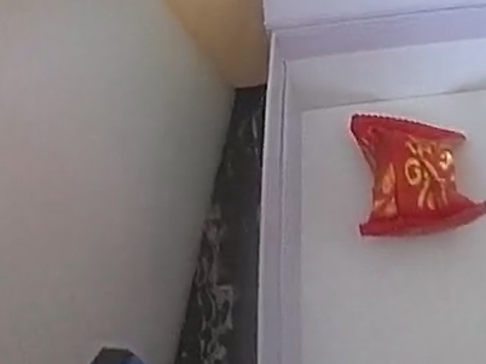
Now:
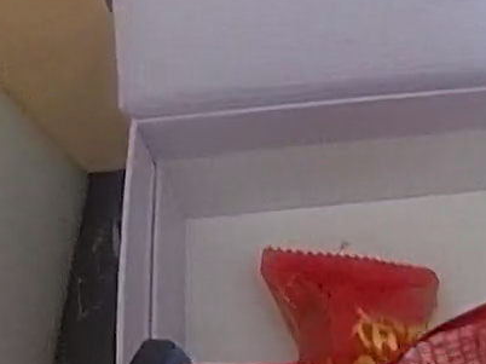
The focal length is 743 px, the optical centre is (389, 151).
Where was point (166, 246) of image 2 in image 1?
[291, 115]
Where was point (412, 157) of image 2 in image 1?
[446, 61]
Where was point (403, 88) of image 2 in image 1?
[434, 9]
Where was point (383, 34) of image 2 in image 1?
out of view
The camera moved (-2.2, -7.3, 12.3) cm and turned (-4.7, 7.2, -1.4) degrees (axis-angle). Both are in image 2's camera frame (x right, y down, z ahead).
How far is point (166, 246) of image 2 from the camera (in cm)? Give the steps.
Match in image 1: (291, 115)
Lens distortion: too large to triangulate
Depth: about 20.7 cm
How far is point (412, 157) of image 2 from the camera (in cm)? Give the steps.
Match in image 1: (446, 61)
Lens distortion: small
Corrected for the turn = (446, 61) rotated by (4.7, -7.2, 1.4) degrees = (356, -1)
Parallax in y = -1 - 157 = -158 px
Pixels from centre = -1 - 151 = -152 px
Depth = (focal length * move down - pixels from centre * move ahead) / parallax = (743 * (-7.3) - (-152) * 12.3) / (-158) = (-5423.9 - (-1869.6)) / (-158) = -3554.3 / (-158) = 22.5 cm
